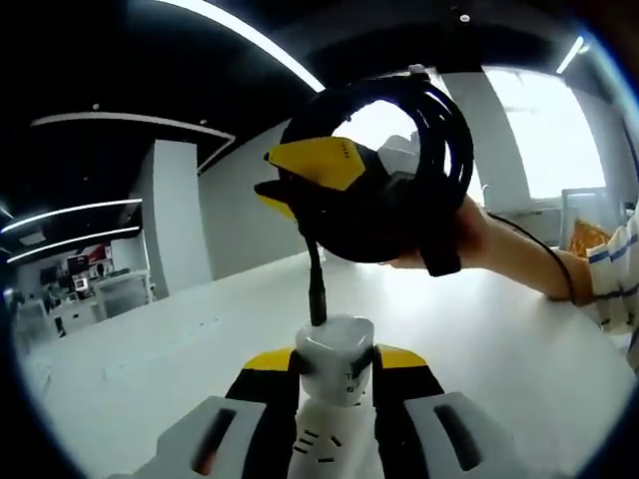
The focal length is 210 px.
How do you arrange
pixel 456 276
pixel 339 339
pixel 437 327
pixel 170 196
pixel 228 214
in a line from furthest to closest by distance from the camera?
pixel 228 214, pixel 170 196, pixel 456 276, pixel 437 327, pixel 339 339

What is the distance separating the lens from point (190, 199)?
254.4cm

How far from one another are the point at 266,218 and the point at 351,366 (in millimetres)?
2805

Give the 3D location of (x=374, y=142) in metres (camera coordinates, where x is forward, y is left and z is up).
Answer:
(2.054, -0.494, 1.192)

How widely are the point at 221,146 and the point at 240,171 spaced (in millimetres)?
603

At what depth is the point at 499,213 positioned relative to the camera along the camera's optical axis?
1.604 meters

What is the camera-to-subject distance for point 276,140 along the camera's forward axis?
248.5 centimetres

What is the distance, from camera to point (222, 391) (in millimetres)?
154

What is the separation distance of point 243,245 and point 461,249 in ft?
10.237

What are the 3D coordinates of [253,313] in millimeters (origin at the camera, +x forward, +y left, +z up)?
(390, 153, -124)

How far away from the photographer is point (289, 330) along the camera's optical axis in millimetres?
294

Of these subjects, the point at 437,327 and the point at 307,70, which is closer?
the point at 437,327

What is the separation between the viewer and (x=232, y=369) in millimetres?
196

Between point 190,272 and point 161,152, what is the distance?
180.1 cm

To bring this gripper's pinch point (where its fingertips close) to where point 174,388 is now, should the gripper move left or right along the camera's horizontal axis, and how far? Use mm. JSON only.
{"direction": "left", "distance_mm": 170}

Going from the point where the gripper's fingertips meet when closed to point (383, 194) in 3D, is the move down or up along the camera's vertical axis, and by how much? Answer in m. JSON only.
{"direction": "up", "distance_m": 0.083}

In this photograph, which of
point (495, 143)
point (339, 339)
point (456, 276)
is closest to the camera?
point (339, 339)

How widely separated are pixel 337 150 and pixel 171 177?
3.233 meters

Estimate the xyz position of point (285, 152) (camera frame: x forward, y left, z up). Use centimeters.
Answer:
(9.6, 2.2, 5.0)

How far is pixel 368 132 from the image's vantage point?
2.055 metres

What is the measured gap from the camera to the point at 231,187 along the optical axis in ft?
9.461

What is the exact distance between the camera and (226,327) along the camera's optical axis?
32.8 centimetres

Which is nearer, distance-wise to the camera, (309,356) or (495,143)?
(309,356)

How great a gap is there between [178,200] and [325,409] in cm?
318.9

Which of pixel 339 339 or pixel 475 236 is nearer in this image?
pixel 339 339

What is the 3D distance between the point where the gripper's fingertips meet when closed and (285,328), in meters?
0.201

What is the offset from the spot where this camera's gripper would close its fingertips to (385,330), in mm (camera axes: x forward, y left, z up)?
(120, -73, -48)
